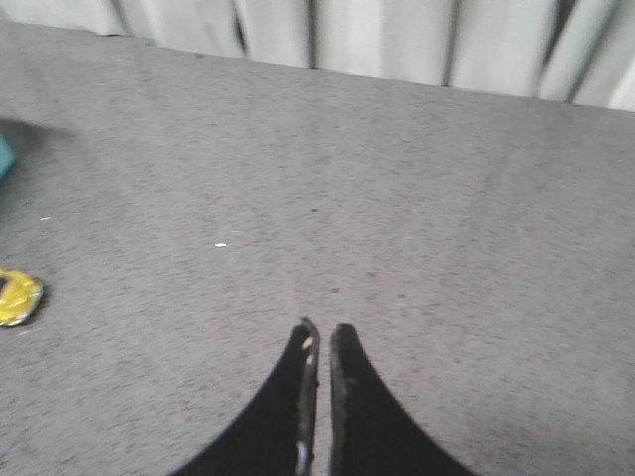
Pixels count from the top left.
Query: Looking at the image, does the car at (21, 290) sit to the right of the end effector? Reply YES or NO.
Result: NO.
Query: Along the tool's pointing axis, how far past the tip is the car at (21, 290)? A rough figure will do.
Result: 28 centimetres.
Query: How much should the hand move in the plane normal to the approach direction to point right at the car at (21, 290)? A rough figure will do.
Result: Left: 25 centimetres, then down: 13 centimetres.
